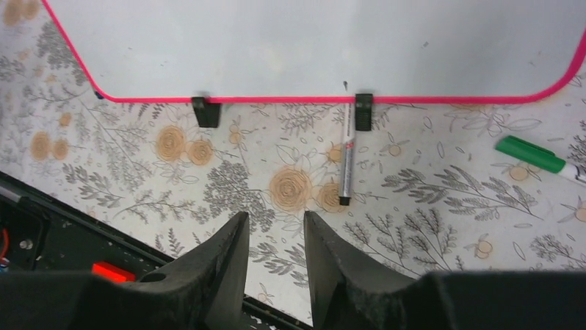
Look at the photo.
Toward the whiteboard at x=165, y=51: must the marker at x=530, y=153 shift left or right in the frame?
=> Left.
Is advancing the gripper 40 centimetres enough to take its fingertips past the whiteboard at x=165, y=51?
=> Yes.
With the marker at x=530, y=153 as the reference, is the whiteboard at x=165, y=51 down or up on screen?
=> Up.
